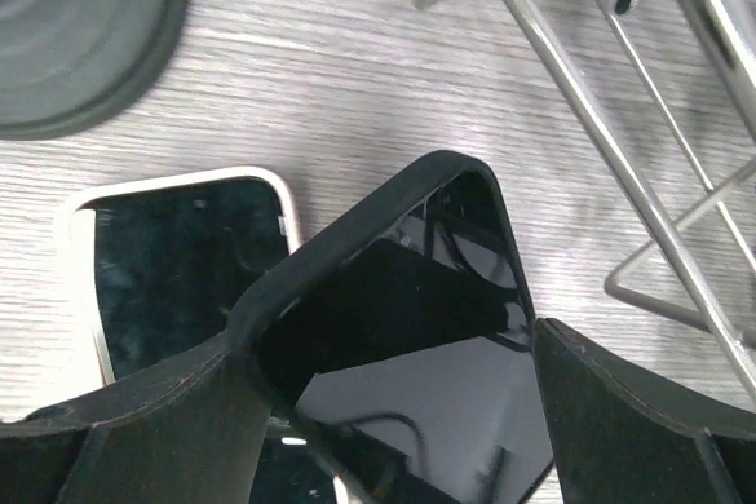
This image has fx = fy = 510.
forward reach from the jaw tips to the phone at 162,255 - 2.8cm
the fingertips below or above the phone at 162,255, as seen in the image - below
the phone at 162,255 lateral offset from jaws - left by 8.1cm
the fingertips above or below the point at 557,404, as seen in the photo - above
